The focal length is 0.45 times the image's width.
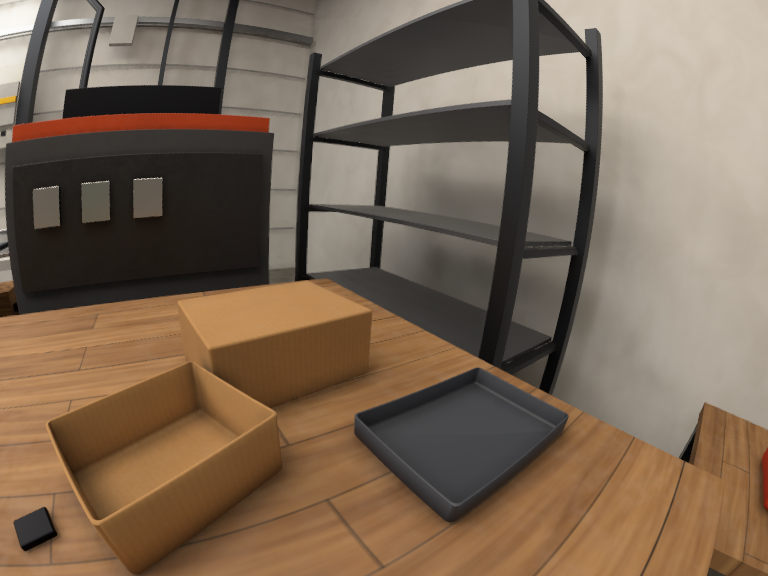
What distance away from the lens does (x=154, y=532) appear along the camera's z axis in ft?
0.752

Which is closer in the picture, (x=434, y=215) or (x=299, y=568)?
(x=299, y=568)

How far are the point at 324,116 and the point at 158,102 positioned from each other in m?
3.189

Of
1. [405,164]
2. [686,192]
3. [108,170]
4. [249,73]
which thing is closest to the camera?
[108,170]

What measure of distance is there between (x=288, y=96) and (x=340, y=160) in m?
1.579

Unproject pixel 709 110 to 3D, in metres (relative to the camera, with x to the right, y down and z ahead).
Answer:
(1.583, -0.863, 0.975)

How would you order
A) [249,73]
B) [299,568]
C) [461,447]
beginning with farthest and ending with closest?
1. [249,73]
2. [461,447]
3. [299,568]

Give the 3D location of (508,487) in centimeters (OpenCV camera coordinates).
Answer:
(17.4, 27.9, 40.5)

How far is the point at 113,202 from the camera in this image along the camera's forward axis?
1.013 meters

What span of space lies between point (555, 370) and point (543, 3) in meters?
1.521

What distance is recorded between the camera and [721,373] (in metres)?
1.085

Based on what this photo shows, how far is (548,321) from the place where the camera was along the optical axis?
194.8 centimetres

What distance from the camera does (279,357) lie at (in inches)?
21.09

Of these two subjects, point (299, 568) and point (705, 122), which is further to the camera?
point (705, 122)

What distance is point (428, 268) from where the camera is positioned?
9.082 ft

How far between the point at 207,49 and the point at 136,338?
4457 millimetres

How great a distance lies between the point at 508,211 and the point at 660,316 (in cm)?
121.4

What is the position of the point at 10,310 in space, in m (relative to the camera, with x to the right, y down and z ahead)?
(-3.446, 0.208, 1.823)

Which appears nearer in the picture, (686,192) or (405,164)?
(686,192)

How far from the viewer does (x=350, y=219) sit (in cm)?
364.3

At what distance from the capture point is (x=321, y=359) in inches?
23.63

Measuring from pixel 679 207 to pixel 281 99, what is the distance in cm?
466.0

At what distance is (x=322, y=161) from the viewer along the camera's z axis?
13.265 feet
